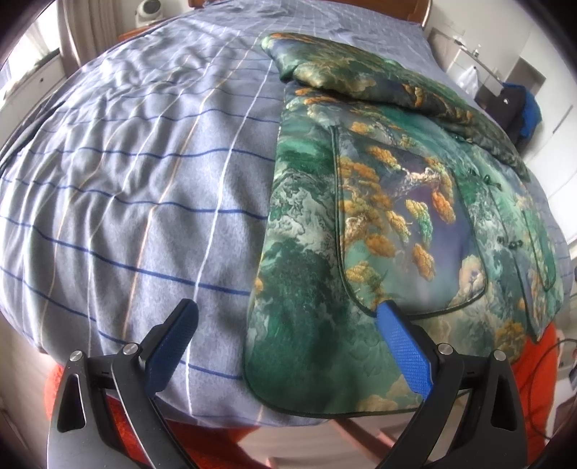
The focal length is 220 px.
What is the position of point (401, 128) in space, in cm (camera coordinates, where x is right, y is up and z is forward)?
(13.1, 12.5, 20.6)

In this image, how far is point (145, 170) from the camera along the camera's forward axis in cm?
16.8

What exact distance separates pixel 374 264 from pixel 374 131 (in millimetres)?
130

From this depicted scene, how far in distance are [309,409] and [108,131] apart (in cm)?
32.2

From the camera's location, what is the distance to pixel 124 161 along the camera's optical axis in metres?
0.167

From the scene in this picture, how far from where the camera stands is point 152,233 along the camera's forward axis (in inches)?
5.64

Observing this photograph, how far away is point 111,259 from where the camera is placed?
13.0cm

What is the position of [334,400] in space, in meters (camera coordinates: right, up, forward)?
(0.025, -0.085, 0.093)

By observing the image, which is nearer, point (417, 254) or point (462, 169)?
point (417, 254)

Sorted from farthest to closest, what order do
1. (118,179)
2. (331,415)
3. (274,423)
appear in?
(118,179) > (274,423) > (331,415)

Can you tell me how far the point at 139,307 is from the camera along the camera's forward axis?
4.93 inches

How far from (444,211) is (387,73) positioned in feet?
0.726

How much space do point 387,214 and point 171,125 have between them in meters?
0.224

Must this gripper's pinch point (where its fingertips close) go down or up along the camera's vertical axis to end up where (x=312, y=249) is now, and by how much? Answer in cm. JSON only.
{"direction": "up", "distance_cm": 2.9}

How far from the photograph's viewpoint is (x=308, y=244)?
12.2 centimetres

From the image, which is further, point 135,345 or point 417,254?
point 417,254

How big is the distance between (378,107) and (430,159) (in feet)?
0.347

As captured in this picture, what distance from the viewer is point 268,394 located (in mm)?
88

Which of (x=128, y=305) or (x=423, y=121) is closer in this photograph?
(x=128, y=305)

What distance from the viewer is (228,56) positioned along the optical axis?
11.44 inches

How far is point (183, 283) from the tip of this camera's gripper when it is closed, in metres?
0.067

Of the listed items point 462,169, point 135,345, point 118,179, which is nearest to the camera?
point 135,345

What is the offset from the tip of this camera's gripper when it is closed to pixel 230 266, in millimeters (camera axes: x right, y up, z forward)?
(-36, 17, 9)

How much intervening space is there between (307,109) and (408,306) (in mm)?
182

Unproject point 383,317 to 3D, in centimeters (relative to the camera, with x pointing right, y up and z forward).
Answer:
(5.0, -4.0, 10.2)

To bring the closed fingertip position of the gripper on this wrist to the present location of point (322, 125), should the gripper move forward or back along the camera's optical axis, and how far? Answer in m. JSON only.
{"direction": "forward", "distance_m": 0.039}

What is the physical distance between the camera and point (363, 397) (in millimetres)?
97
